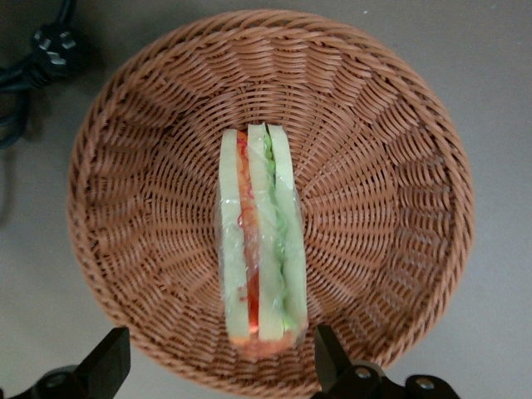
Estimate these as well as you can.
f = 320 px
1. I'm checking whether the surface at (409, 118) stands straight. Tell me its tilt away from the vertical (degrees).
40
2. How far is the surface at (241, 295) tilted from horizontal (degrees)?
8
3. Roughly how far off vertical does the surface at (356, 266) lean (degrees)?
85
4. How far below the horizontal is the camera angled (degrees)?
76
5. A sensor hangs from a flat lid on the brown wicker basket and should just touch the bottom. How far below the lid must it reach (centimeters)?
4.6
